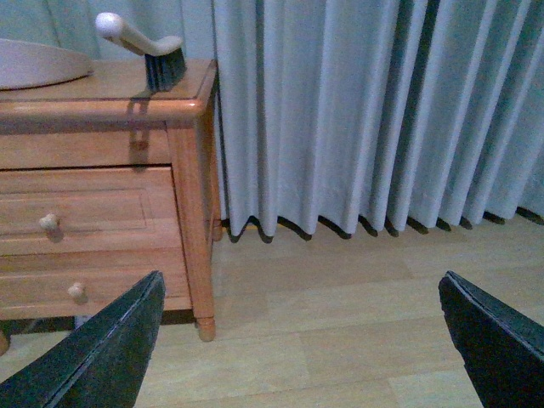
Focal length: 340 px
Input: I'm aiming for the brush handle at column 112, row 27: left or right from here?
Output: Left!
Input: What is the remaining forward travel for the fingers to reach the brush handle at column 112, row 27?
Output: 364 mm along the approach axis.
